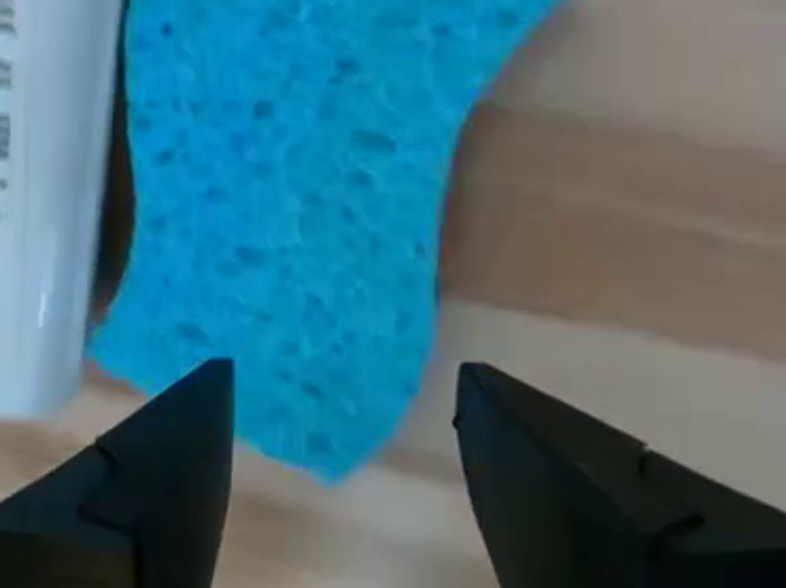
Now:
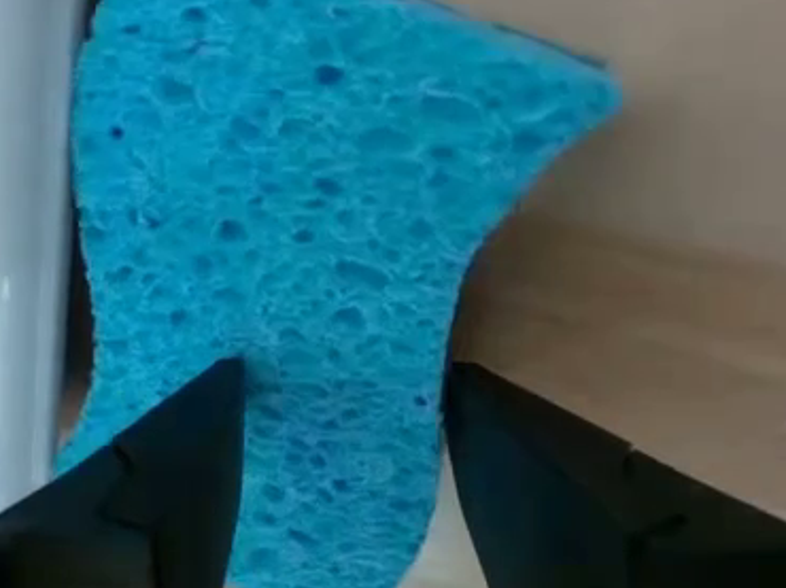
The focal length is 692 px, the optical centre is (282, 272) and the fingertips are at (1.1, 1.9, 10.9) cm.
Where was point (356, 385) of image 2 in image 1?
[365, 240]
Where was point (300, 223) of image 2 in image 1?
[323, 100]
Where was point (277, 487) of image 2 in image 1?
[293, 342]
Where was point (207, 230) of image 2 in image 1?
[242, 111]
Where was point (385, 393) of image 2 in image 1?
[390, 246]
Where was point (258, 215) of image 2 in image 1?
[287, 94]
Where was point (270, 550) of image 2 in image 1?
[286, 406]
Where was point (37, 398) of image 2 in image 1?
[78, 279]
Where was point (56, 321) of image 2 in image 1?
[97, 207]
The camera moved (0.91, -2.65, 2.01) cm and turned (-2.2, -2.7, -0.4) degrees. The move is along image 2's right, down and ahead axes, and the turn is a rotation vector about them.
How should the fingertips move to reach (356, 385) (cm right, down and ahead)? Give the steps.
Same point in image 1: (365, 240)
Lens distortion: small
Corrected for the turn = (365, 240) rotated by (2.2, 2.7, 0.4) degrees = (399, 214)
Disparity in y = 214 - 385 = -171 px
Pixels from centre = 214 - 272 = -58 px
Depth = (focal length * move down - pixels from centre * move ahead) / disparity = (692 * (-2.65) - (-58) * 2.01) / (-171) = (-1833.8 - (-116.58)) / (-171) = -1717.22 / (-171) = 10.0 cm
Right of the camera = (x - centre x) * depth / focal length = (356 - 282) * 10.0 / 692 = 1.1 cm
Down from the camera = (y - centre y) * depth / focal length = (385 - 272) * 10.0 / 692 = 1.6 cm
From the fingertips = (right, down, depth) - fingertips = (1.1, 1.6, 10.0) - (1.1, 1.9, 10.9) = (0.0, -0.3, -0.9) cm
Between the fingers? yes
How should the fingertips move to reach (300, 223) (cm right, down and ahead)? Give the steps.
Same point in image 1: (323, 100)
Lens distortion: small
Corrected for the turn = (323, 100) rotated by (2.2, 2.7, 0.4) degrees = (358, 71)
Disparity in y = 71 - 223 = -152 px
Pixels from centre = 71 - 272 = -201 px
Depth = (focal length * move down - pixels from centre * move ahead) / disparity = (692 * (-2.65) - (-201) * 2.01) / (-152) = (-1833.8 - (-404.01)) / (-152) = -1429.79 / (-152) = 9.4 cm
Right of the camera = (x - centre x) * depth / focal length = (300 - 282) * 9.4 / 692 = 0.2 cm
Down from the camera = (y - centre y) * depth / focal length = (223 - 272) * 9.4 / 692 = -0.7 cm
From the fingertips = (right, down, depth) - fingertips = (0.2, -0.7, 9.4) - (1.1, 1.9, 10.9) = (-0.9, -2.6, -1.5) cm
Between the fingers? no
